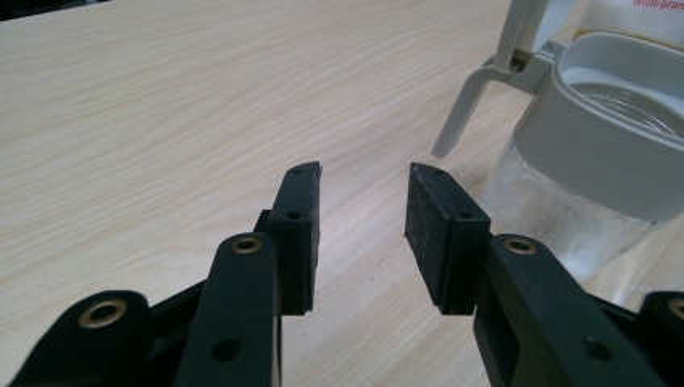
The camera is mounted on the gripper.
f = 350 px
> Say which is more distant from the camera: the spot at [234, 262] or the spot at [273, 108].
spot at [273, 108]
> how far away is the spot at [339, 115] from the camera in this shot
Measure in millimetres. Leave out the unit.
277
> So how far away from us is the spot at [216, 71] in this picture, in millimetres? Leave out the unit.
306
> Which of these is closer to the viewer: the spot at [60, 221] or the spot at [215, 120]?
spot at [60, 221]
> In this picture, how far from the camera is the spot at [121, 242], in millimetres? Leave out the unit.
196
> how far away is the spot at [234, 262] from the spot at [216, 71]
Measure in millimetres. Leave out the unit.
279
